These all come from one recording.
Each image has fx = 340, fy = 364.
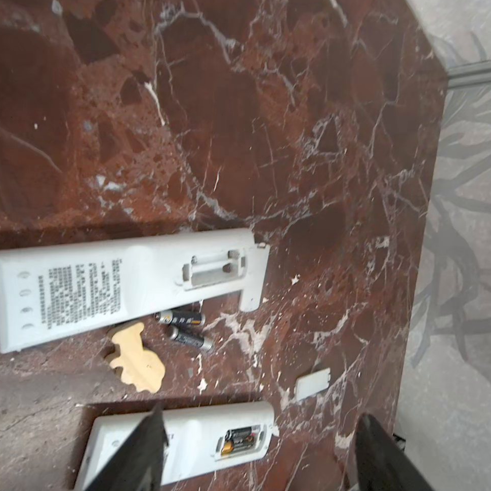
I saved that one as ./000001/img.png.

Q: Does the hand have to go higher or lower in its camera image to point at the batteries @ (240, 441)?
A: Down.
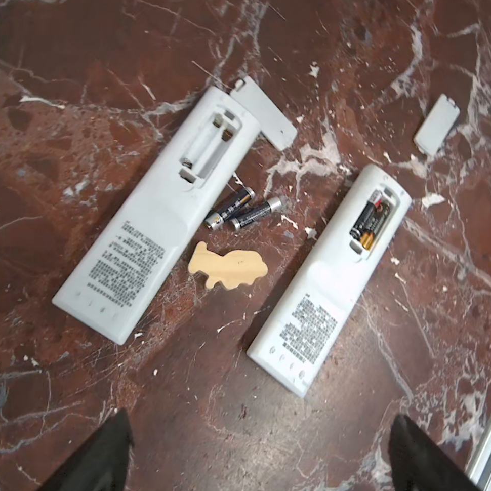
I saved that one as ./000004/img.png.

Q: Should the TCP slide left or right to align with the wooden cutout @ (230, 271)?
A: Left.
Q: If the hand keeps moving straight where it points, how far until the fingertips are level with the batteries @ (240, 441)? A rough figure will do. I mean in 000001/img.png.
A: 140 mm.
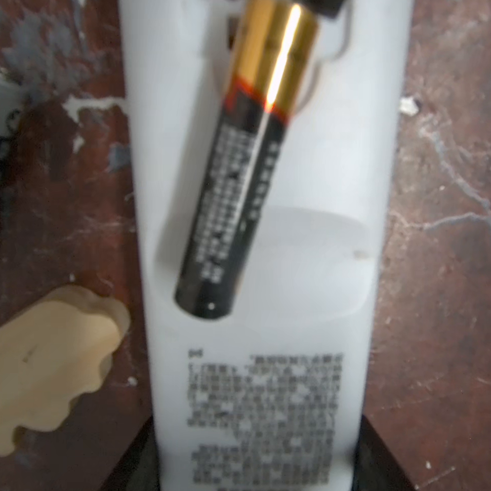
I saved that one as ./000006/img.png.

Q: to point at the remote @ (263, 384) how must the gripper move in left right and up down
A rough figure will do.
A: Right 2 mm; up 31 mm.
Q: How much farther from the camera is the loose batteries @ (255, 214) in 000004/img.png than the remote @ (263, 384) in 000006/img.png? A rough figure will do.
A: 187 mm.
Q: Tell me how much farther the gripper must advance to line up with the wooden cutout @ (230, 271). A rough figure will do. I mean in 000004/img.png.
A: 149 mm.
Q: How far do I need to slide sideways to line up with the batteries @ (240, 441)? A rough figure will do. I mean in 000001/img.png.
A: Left 15 mm.
